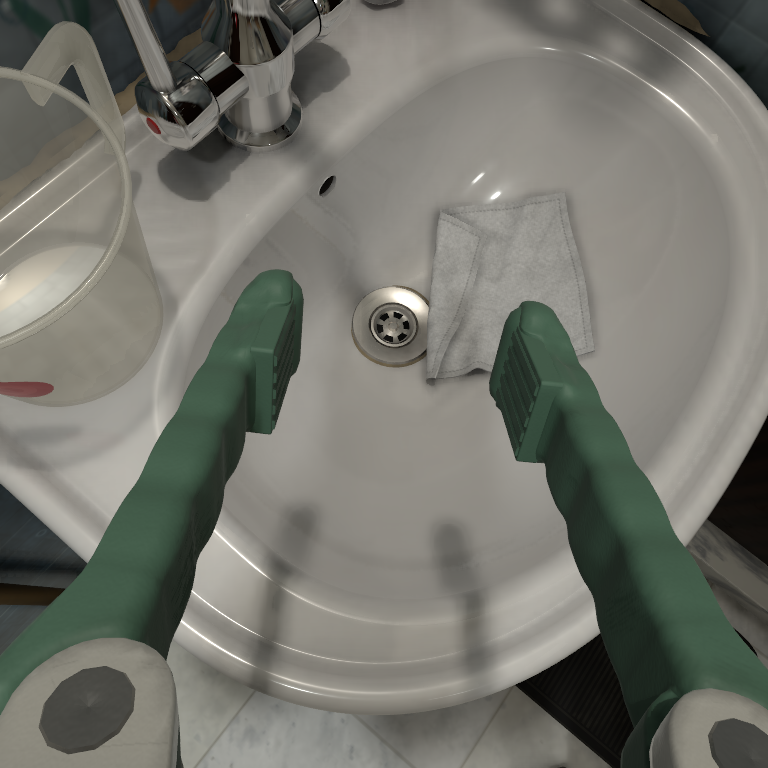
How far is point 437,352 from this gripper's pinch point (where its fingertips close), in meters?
0.28

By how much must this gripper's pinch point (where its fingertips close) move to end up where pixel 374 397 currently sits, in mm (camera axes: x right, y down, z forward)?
(-12, 24, 275)

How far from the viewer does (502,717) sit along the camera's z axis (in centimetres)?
109.7

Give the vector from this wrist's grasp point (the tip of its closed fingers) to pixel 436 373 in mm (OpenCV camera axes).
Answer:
(35, 6, 267)

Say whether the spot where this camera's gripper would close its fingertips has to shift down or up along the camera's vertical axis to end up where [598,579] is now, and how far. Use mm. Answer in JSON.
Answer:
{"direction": "down", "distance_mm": 51}

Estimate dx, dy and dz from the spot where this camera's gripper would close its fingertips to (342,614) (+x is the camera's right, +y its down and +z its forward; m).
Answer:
(-0.025, 0.125, 0.108)

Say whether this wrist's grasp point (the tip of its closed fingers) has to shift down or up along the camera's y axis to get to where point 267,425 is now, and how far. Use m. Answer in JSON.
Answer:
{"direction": "down", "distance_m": 0.024}

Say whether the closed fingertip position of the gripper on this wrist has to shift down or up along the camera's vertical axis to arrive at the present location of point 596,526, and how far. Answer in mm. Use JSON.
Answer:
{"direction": "down", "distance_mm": 41}

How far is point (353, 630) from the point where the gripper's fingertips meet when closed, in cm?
17.0

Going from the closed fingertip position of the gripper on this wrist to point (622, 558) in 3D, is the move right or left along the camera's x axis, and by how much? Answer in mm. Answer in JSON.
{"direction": "right", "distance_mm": 37}

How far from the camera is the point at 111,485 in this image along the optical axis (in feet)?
0.96

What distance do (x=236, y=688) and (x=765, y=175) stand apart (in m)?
1.10

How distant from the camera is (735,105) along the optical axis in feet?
1.33

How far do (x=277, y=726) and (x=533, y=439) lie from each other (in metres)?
1.11

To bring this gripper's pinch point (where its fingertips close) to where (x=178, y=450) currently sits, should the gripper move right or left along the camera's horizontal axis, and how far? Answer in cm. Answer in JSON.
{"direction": "left", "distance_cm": 4.2}

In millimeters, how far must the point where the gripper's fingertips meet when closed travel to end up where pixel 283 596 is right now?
167

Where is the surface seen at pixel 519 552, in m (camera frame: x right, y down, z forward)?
(0.076, 0.095, 0.331)

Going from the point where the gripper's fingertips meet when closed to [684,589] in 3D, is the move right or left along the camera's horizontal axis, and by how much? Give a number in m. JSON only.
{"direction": "right", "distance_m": 0.043}

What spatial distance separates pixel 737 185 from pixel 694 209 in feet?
0.10

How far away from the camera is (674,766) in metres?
0.07
